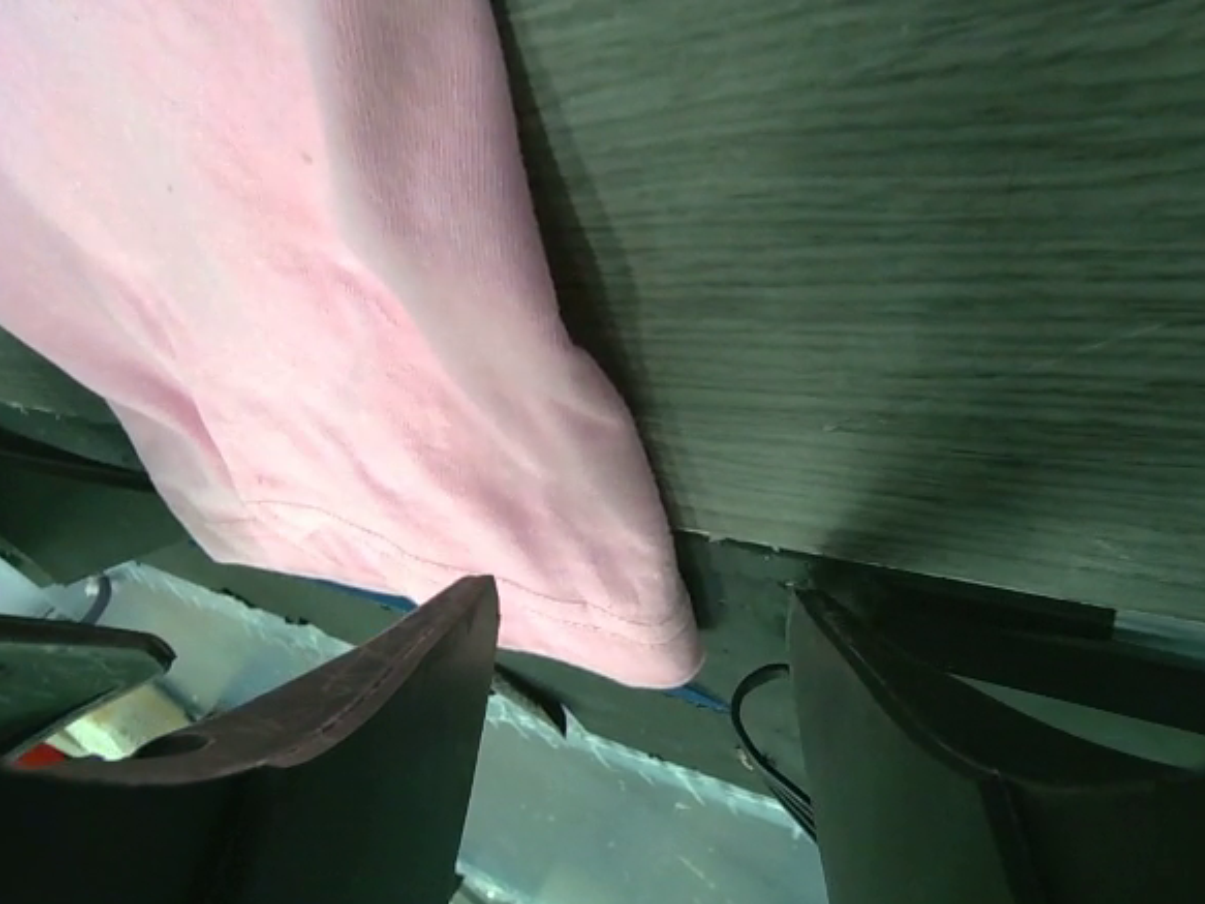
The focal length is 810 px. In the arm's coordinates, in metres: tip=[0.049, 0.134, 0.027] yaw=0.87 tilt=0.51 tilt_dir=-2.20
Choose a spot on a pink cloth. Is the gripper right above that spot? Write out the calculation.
Pink cloth: pixel (263, 226)
Where the gripper would land: (659, 561)
Gap right in the image ≈ -0.082 m
Gap up in the image ≈ 0.046 m
Image right, in the arm's axes = (cos(yaw), sin(yaw)) = (cos(0.87), sin(0.87)) = (0.645, 0.764)
Image up, in the arm's axes = (-sin(yaw), cos(yaw)) = (-0.764, 0.645)
Move = gap right × image right + gap up × image up = -0.082 × (0.645, 0.764) + 0.046 × (-0.764, 0.645) = (-0.088, -0.033) m
New position = tip + move = (0.049, 0.134) + (-0.088, -0.033) = (-0.039, 0.101) m
Distance to move = √((-0.088)² + (-0.033)²) = 0.094 m
Lined up (within 0.02 m)? 0.094 ≥ 0.02, so no
